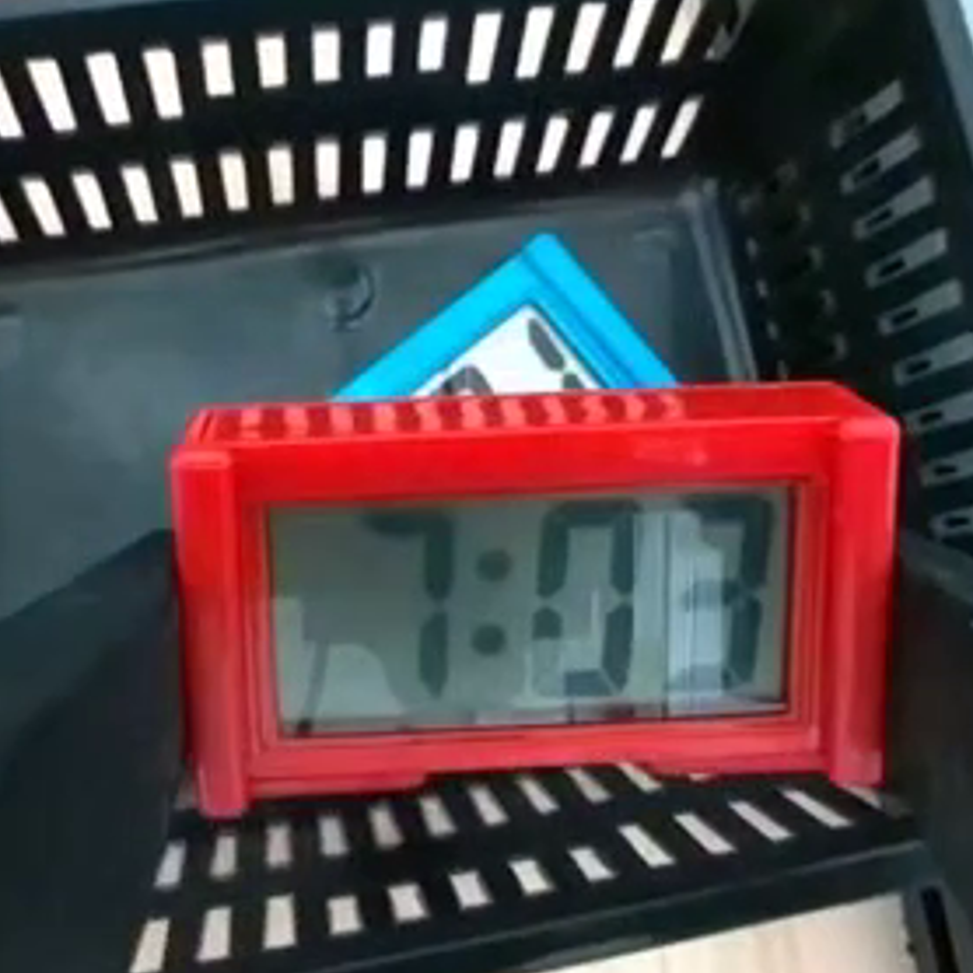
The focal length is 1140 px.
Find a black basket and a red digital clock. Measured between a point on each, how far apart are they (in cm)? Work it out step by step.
Black basket: at (40, 215), depth ≈ 14.5 cm
Red digital clock: at (523, 582), depth ≈ 9.3 cm
Gap in the image plane ≈ 6.8 cm
Depth gap = 14.5 − 9.3 = 5.2 cm
Total distance = √(gap in the image plane² + depth gap²) = √(6.8² + 5.2²) = 8.6 cm
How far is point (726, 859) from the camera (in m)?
0.112
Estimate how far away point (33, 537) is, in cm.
14.6
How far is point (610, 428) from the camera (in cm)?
9.1
